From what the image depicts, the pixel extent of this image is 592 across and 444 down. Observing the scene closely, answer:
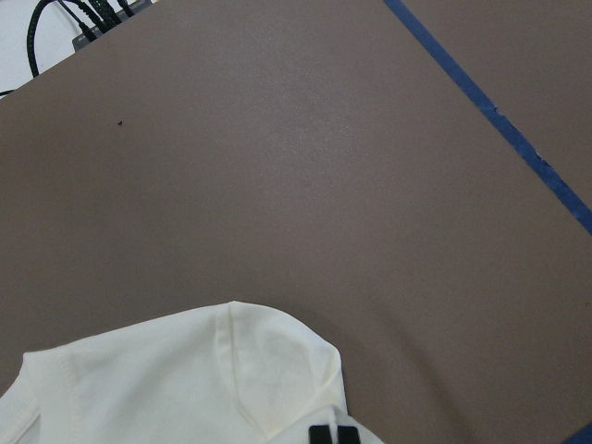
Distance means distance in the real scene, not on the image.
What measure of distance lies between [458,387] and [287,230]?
0.443 ft

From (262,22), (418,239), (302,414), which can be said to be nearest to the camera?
(302,414)

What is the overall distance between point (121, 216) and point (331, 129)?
0.156 m

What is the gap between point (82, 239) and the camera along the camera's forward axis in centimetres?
29.2

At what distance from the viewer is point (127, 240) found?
288 millimetres

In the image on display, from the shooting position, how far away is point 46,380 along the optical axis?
0.267 meters

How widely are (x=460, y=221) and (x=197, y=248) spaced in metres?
0.168

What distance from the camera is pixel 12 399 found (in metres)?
0.267

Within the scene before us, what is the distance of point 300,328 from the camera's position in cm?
24.8

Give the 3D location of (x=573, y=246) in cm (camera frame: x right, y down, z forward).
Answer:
(16.3, 1.5, 25.2)

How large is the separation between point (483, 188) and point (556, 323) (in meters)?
0.088

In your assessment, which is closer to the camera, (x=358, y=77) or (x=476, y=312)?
(x=476, y=312)

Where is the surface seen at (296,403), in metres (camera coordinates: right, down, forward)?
(0.000, 0.103, 0.240)

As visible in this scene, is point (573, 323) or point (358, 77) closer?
point (573, 323)

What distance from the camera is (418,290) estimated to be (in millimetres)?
256

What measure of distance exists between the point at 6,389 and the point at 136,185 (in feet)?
0.504

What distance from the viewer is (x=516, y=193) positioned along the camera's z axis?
265mm

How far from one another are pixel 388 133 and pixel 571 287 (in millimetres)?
143

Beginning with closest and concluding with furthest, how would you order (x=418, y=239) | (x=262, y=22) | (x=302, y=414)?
1. (x=302, y=414)
2. (x=418, y=239)
3. (x=262, y=22)

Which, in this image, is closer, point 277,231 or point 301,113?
point 277,231

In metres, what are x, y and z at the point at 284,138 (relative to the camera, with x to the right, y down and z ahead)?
(-0.009, -0.057, 0.295)

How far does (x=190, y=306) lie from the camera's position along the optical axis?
0.271 meters

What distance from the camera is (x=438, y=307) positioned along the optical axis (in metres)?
0.252
